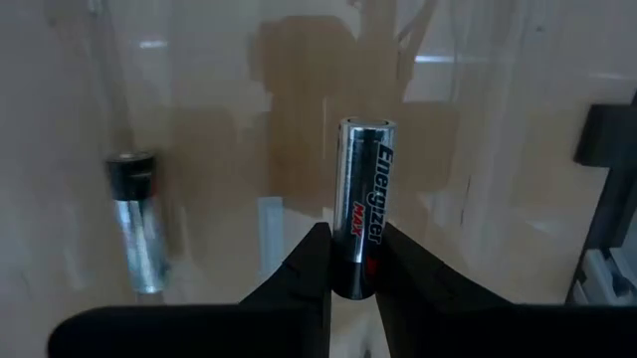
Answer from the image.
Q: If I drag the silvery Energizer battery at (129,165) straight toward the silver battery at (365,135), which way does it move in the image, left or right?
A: right
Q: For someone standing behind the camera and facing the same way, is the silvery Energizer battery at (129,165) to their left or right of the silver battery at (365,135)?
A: left
